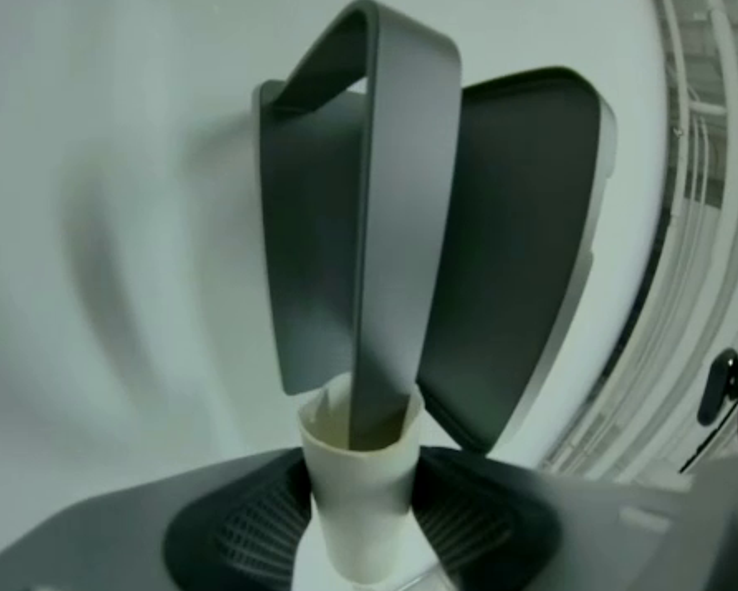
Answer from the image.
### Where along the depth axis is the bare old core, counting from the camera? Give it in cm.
6.6 centimetres

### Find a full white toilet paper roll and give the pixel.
No full white toilet paper roll in view, so I can't say.

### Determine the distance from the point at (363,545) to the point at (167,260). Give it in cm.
14.2 centimetres

